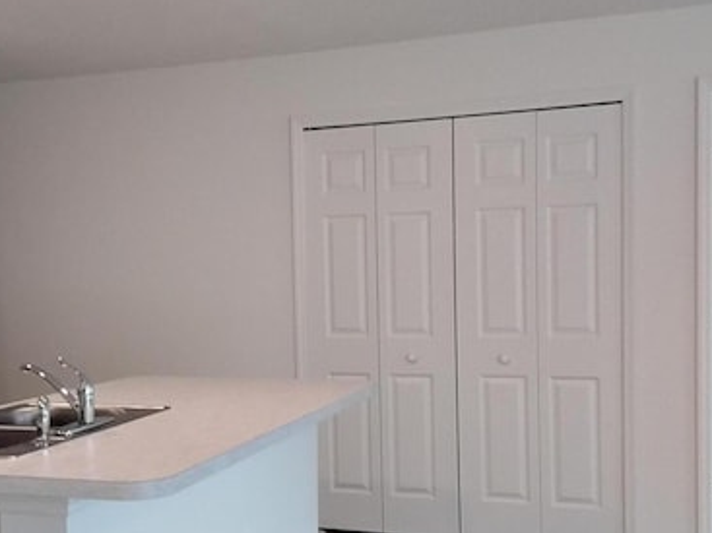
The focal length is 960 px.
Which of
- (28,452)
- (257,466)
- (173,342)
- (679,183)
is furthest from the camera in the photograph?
(173,342)

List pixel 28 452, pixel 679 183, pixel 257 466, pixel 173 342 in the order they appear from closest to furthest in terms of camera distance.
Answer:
1. pixel 28 452
2. pixel 257 466
3. pixel 679 183
4. pixel 173 342

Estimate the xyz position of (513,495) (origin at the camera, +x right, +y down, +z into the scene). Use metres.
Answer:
(0.67, 0.98, 4.11)

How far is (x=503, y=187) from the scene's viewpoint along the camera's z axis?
13.5ft

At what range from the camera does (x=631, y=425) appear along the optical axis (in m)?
3.92

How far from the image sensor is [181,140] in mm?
4534

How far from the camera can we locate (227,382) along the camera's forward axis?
334 centimetres

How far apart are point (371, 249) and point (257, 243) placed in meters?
0.54

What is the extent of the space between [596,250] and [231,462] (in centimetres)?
235

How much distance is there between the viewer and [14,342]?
4.82 meters

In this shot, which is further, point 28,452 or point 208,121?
point 208,121

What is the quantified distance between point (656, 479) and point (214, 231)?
221 centimetres

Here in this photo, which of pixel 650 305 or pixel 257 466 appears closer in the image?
pixel 257 466

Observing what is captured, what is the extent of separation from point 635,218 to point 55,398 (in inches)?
91.9

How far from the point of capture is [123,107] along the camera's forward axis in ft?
15.2

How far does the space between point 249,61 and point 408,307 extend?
52.6 inches

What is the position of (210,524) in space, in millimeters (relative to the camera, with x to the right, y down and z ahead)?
(-385, 684, 2489)

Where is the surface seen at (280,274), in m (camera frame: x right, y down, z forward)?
(-0.35, 0.04, 4.41)

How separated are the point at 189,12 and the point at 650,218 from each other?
1960 mm

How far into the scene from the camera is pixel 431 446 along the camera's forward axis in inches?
166

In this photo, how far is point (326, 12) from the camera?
3704 mm

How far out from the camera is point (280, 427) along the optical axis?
2.35 meters

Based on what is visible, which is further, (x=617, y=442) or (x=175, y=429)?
(x=617, y=442)
